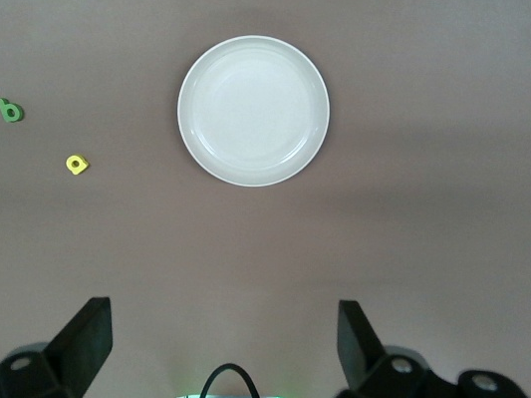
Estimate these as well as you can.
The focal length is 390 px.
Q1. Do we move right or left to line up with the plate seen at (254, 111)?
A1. right

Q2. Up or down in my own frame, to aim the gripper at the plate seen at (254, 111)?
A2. up

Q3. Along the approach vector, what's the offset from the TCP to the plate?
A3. 0.371 meters

